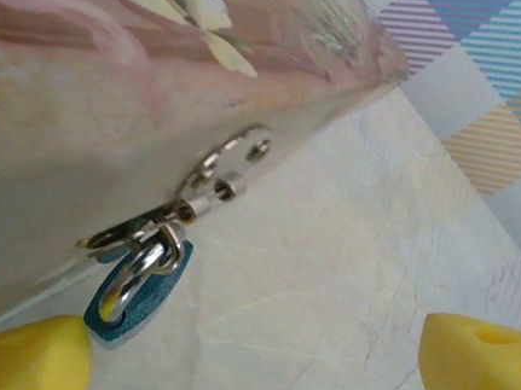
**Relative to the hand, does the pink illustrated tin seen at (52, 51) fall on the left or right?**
Left.

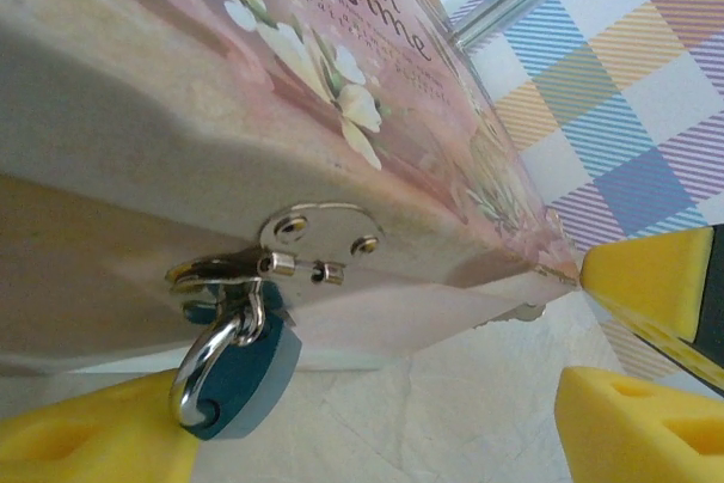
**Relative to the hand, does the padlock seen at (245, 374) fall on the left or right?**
Left.

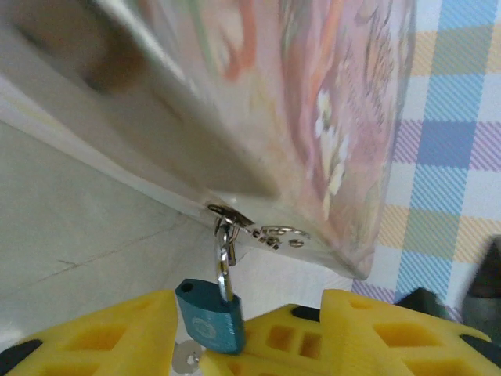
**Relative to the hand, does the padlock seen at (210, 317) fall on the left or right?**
Left.

